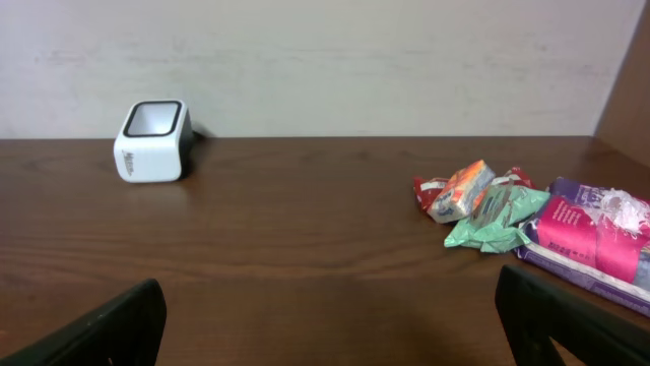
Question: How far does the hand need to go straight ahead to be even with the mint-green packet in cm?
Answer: Roughly 21.3 cm

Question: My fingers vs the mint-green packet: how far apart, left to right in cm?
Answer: 16.6 cm right

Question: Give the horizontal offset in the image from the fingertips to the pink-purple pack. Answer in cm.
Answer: 23.9 cm right

